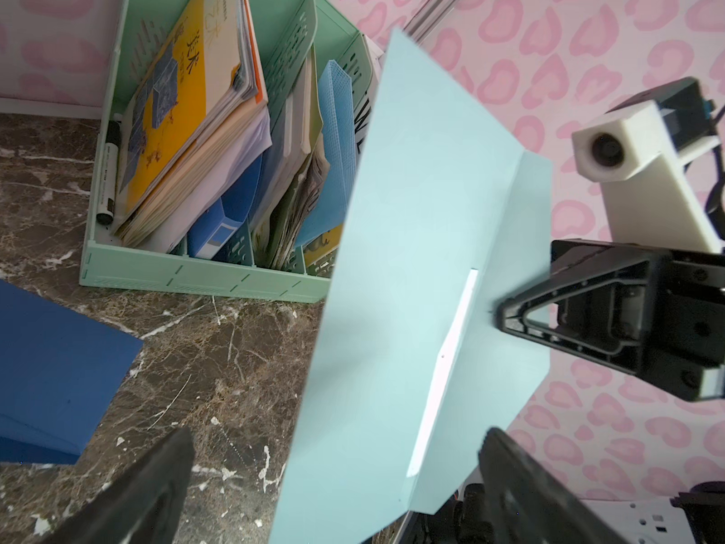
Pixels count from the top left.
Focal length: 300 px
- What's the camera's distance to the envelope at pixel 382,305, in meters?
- Somewhere near 0.122 m.
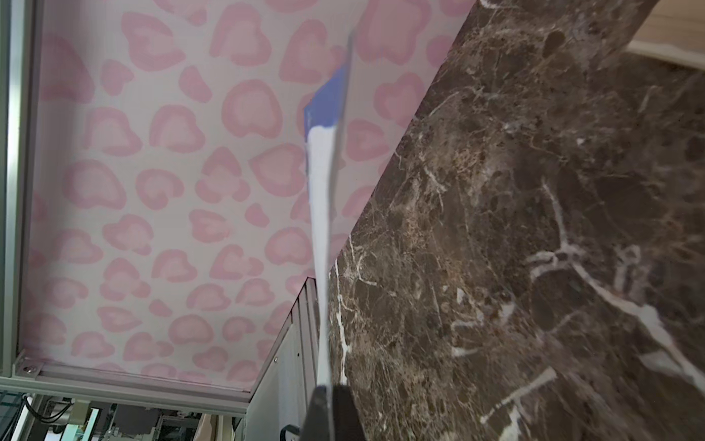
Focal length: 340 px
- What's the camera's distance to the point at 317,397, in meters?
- Somewhere near 0.089 m.
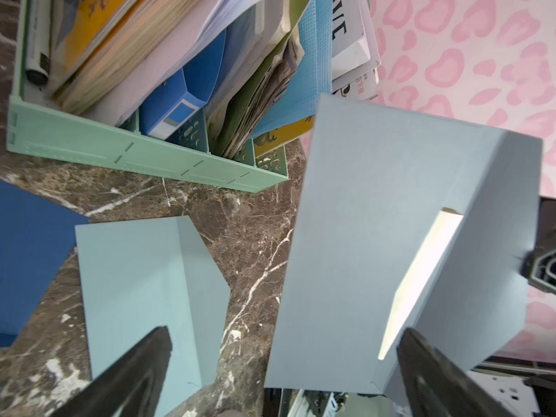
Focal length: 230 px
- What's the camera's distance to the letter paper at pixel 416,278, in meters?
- Somewhere near 0.148 m.
